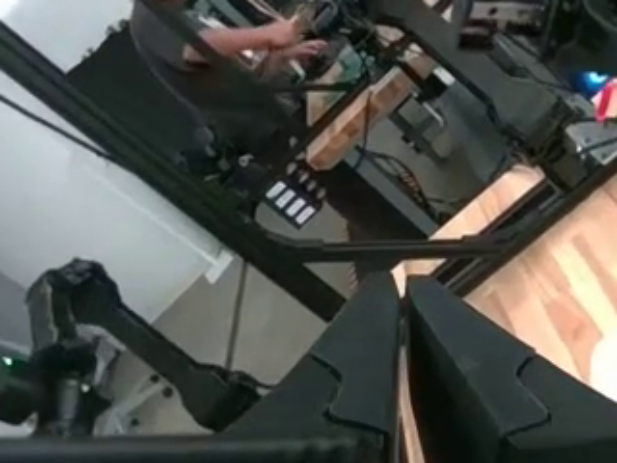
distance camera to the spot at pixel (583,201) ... 0.793 meters.
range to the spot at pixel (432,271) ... 0.926 meters.
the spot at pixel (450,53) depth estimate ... 0.744 meters.
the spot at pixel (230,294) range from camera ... 4.429 meters.
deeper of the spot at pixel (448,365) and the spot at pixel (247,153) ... The spot at pixel (247,153).
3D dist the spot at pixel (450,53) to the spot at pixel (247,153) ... 1.419 meters.
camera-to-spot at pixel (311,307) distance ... 0.880 meters.
